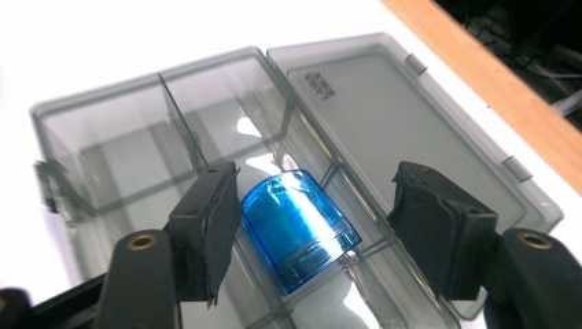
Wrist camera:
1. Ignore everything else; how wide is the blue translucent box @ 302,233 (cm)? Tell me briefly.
I'd say 4.9 cm.
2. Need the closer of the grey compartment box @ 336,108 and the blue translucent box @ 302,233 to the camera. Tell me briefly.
The nearer one is the blue translucent box.
